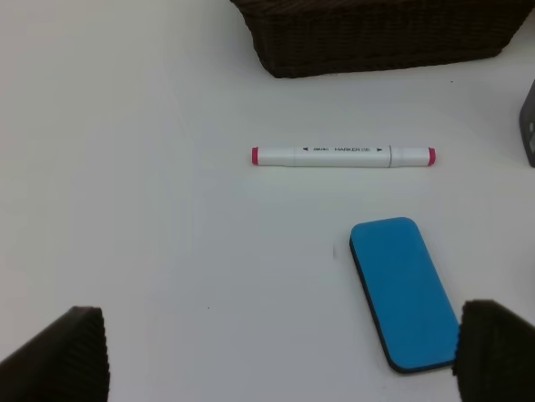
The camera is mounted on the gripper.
<question>What's the sideways correction so the jaws line up with the marker at (342, 156)?</question>
<answer>6.2 centimeters to the right</answer>
<question>With 67 centimeters more along my pointing direction, would I still be short of the marker at (342, 156)?</question>
<answer>Nope</answer>
